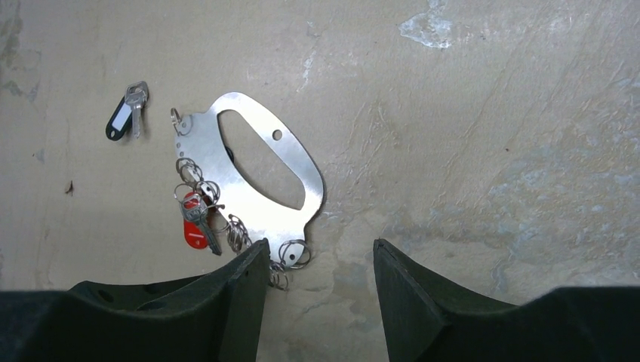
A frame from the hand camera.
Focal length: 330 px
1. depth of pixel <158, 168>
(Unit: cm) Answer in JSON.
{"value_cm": 29.1}
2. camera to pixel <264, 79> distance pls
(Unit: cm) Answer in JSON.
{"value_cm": 24.6}
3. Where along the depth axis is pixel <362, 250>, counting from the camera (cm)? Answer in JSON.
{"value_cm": 21.9}
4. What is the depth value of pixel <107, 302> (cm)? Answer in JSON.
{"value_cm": 14.4}
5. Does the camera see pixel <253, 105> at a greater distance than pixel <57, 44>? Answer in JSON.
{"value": false}
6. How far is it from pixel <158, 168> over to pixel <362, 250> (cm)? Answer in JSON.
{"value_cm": 19.7}
